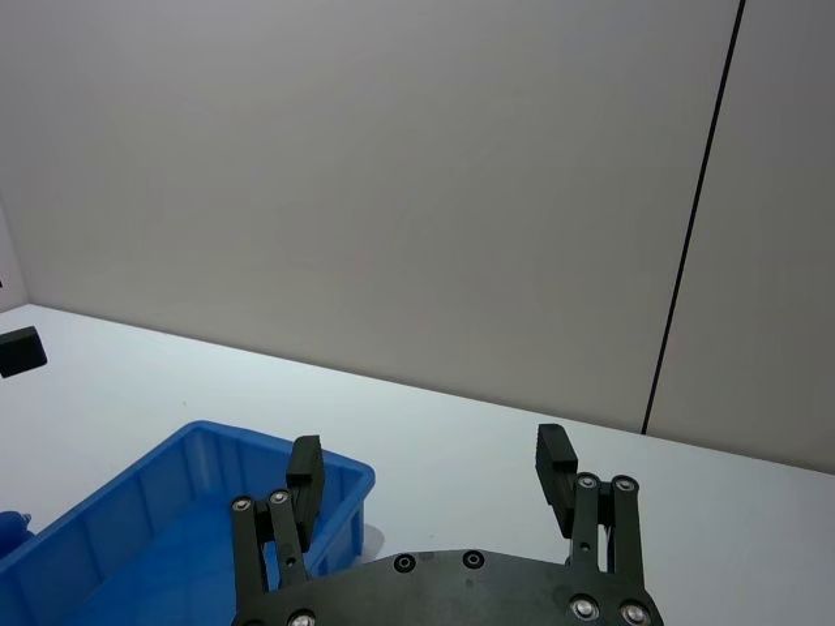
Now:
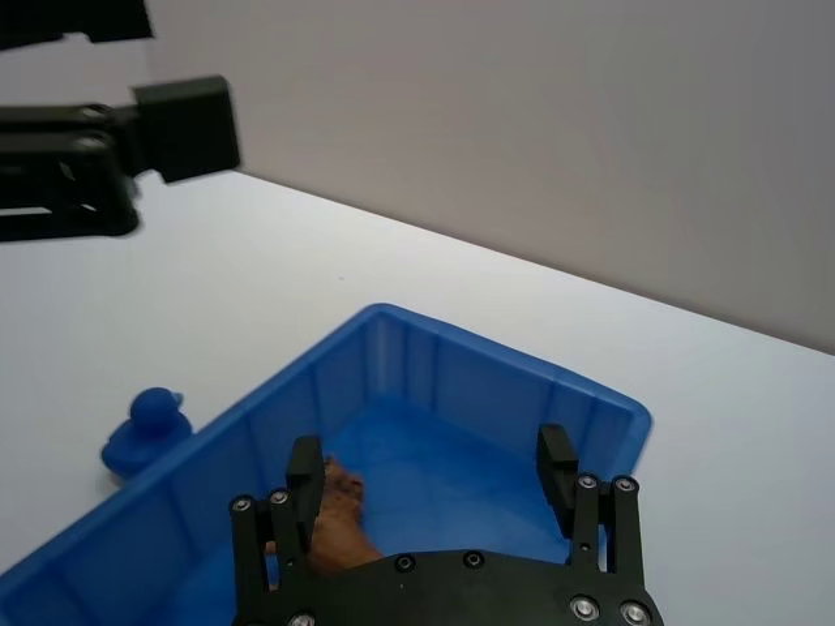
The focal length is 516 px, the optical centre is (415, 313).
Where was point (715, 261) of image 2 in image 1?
[465, 359]
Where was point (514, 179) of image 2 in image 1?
[322, 311]
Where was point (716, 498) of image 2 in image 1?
[449, 529]
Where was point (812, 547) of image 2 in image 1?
[504, 549]
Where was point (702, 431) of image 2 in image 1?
[448, 484]
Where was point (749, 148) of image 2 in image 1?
[464, 282]
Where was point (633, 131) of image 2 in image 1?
[393, 274]
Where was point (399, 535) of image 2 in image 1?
[210, 593]
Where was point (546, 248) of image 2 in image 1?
[353, 361]
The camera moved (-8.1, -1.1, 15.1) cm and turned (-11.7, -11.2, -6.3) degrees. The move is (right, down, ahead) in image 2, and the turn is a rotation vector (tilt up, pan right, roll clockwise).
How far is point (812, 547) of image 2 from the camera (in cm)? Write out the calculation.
Match in image 1: (504, 549)
Lens distortion: small
Corrected for the turn = (504, 549) rotated by (11.7, 11.2, 6.3) degrees = (582, 452)
Shift in x = 582 - 812 = -230 px
Pixels from centre = 582 - 415 = 167 px
Depth = (focal length * move right - pixels from centre * move ahead) / shift = (516 * (-8.1) - 167 * 15.1) / (-230) = (-4179.6 - 2521.7) / (-230) = -6701.3 / (-230) = 29.1 cm
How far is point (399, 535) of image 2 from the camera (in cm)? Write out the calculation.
Match in image 1: (210, 593)
Lens distortion: small
Corrected for the turn = (210, 593) rotated by (11.7, 11.2, 6.3) degrees = (311, 442)
Shift in y = 442 - 535 = -93 px
Pixels from centre = 442 - 313 = 129 px
Depth = (focal length * move down - pixels from centre * move ahead) / shift = (516 * (-1.1) - 129 * 15.1) / (-93) = (-567.6 - 1947.9) / (-93) = -2515.5 / (-93) = 27.0 cm
